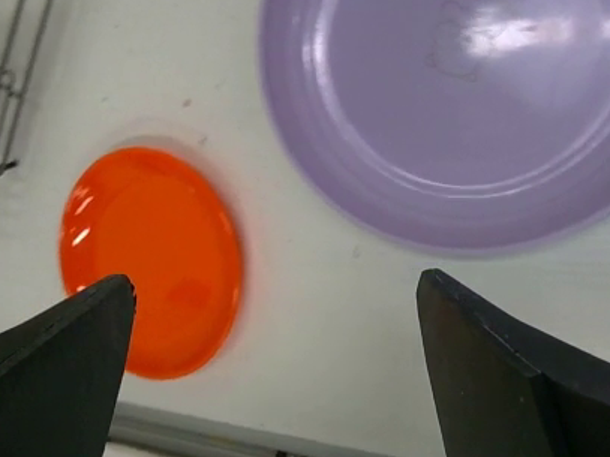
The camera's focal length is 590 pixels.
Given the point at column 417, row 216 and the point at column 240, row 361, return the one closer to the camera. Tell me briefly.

The point at column 417, row 216 is closest.

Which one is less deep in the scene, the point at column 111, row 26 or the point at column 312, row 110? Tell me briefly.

The point at column 312, row 110, I think.

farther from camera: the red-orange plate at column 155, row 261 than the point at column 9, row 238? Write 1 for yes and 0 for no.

0

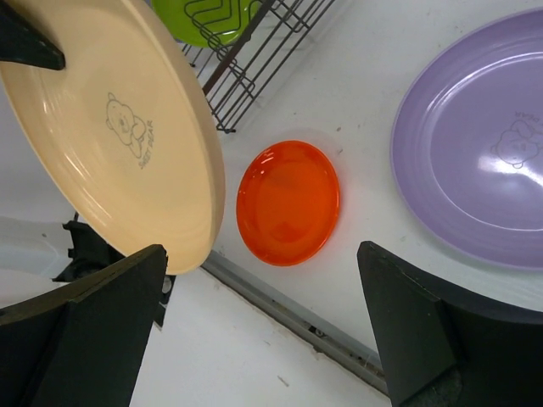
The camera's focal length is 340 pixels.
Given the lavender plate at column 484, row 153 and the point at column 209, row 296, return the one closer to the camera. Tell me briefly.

The lavender plate at column 484, row 153 is closest.

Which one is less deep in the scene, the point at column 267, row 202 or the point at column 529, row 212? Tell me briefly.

The point at column 529, row 212, I think.

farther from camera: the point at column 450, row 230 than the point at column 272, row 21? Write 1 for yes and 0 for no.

0

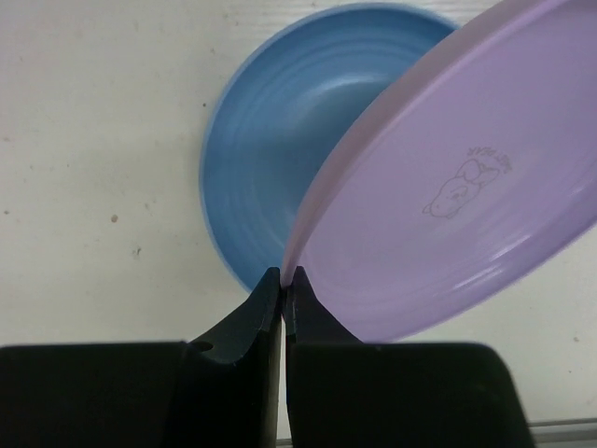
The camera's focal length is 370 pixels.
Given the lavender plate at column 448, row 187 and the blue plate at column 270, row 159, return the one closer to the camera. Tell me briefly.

The lavender plate is closest.

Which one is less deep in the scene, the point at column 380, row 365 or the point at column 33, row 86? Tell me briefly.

The point at column 380, row 365, I think.

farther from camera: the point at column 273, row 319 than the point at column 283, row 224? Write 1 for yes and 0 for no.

0

